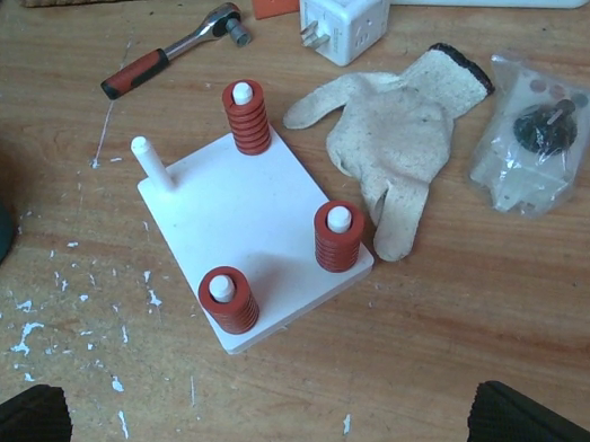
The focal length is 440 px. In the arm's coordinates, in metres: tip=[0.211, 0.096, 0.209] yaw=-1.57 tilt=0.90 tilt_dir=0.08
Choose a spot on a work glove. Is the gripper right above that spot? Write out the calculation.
Work glove: pixel (389, 141)
Going straight down, the gripper lands at: (302, 434)
Gap right in the image ≈ 0.072 m
Gap up in the image ≈ 0.202 m
Image right, in the arm's axes = (cos(yaw), sin(yaw)) = (cos(-1.57), sin(-1.57)) = (0.001, -1.000)
Image up, in the arm's axes = (-sin(yaw), cos(yaw)) = (1.000, 0.001)
Move = gap right × image right + gap up × image up = 0.072 × (0.001, -1.000) + 0.202 × (1.000, 0.001) = (0.202, -0.072) m
Goal = tip + move = (0.211, 0.096) + (0.202, -0.072) = (0.413, 0.024) m
Length of the move = √(0.202² + (-0.072)²) = 0.214 m
Lined up (within 0.02 m)? 0.214 ≥ 0.02, so no
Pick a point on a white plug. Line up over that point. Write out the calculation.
White plug: pixel (344, 17)
Going straight down, the gripper lands at: (302, 434)
Gap right in the image ≈ 0.045 m
Gap up in the image ≈ 0.308 m
Image right, in the arm's axes = (cos(yaw), sin(yaw)) = (cos(-1.57), sin(-1.57)) = (0.001, -1.000)
Image up, in the arm's axes = (-sin(yaw), cos(yaw)) = (1.000, 0.001)
Move = gap right × image right + gap up × image up = 0.045 × (0.001, -1.000) + 0.308 × (1.000, 0.001) = (0.308, -0.045) m
Goal = tip + move = (0.211, 0.096) + (0.308, -0.045) = (0.519, 0.051) m
Length of the move = √(0.308² + (-0.045)²) = 0.311 m
Lined up before the move (within 0.02 m)? 0.311 ≥ 0.02, so no
